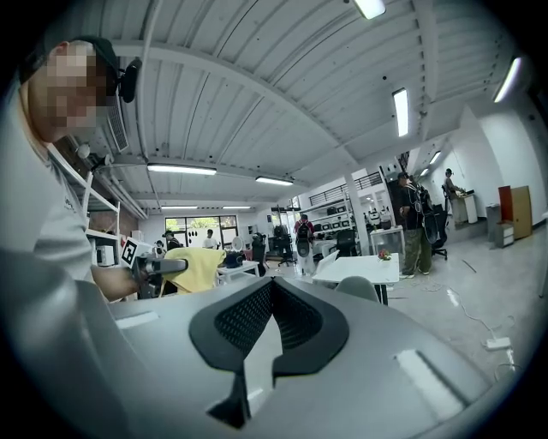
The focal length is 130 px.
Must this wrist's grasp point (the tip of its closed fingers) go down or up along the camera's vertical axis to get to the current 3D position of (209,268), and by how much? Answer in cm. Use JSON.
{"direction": "down", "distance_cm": 6.1}

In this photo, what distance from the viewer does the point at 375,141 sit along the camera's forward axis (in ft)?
7.982

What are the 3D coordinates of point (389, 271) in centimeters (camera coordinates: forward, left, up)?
(75.5, -88.1, -43.7)

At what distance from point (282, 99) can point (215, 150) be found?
1.563 meters

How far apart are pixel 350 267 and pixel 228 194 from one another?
4.477 meters

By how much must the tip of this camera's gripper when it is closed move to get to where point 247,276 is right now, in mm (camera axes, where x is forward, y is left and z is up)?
(1959, 451, -1005)

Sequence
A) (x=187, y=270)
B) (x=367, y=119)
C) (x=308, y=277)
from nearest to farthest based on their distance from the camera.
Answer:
(x=187, y=270), (x=367, y=119), (x=308, y=277)

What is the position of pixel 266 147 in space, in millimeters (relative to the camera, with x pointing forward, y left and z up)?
(2457, 162, 1357)

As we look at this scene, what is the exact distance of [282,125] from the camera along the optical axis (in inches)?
75.46

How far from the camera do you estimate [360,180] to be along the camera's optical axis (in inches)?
309.61

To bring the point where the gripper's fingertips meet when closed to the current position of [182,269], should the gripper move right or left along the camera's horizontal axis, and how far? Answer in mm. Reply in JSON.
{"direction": "left", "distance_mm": 185}

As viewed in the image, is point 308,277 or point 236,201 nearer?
point 308,277

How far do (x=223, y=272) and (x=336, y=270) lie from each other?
4.859 ft

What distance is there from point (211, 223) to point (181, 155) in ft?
12.796

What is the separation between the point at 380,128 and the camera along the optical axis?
1968 millimetres

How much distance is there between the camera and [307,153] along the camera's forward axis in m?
2.860

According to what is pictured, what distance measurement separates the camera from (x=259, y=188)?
4.572 m

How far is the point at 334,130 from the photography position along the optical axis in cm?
212.8

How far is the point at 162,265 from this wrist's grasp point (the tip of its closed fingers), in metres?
0.261

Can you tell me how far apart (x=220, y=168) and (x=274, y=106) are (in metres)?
1.733

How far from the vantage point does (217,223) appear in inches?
221.50

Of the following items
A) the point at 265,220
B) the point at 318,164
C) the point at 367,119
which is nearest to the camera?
the point at 367,119

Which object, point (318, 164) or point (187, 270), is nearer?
point (187, 270)

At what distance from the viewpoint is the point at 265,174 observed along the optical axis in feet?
11.506

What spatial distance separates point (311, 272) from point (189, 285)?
3.422 m

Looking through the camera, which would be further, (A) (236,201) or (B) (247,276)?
(A) (236,201)

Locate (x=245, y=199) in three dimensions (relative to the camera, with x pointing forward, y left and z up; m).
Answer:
(5.052, 1.169, 0.611)
